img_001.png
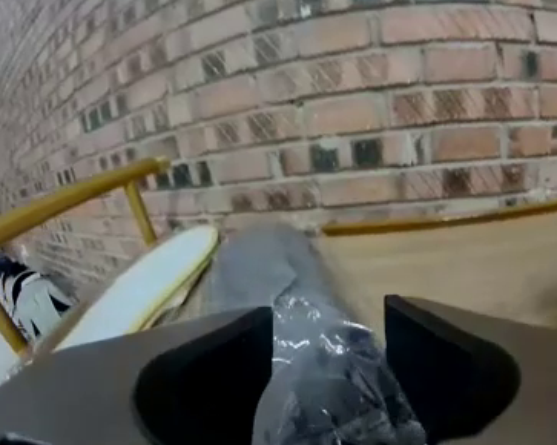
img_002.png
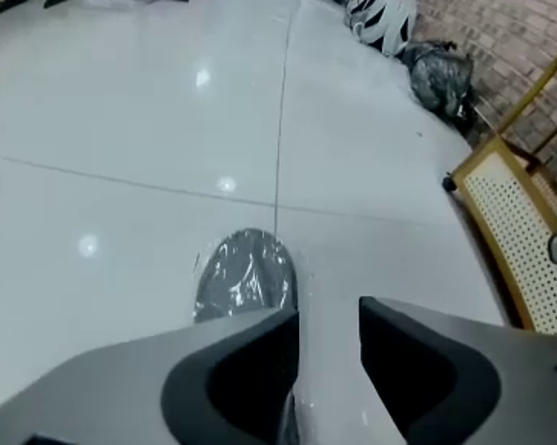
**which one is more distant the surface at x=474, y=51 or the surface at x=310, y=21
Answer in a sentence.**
That would be the surface at x=310, y=21.

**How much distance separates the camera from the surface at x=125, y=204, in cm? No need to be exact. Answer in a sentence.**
The camera is 30 cm from the surface at x=125, y=204.

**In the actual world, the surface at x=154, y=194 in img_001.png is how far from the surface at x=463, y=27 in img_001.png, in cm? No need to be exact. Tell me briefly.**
65 cm

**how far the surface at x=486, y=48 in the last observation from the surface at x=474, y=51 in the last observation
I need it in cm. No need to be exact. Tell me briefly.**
Best guess: 7 cm.

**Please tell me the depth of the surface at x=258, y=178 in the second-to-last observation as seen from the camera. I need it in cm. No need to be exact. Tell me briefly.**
Estimated at 40 cm.

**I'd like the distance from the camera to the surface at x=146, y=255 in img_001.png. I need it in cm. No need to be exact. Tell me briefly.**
Maybe 28 cm.

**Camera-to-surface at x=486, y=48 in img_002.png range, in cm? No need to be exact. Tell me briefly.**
Depth: 56 cm.

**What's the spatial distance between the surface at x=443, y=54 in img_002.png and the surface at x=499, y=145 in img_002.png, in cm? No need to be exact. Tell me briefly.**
Estimated: 67 cm.

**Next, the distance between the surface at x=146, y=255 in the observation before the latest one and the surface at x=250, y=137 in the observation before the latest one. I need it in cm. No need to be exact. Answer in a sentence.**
The distance is about 23 cm.

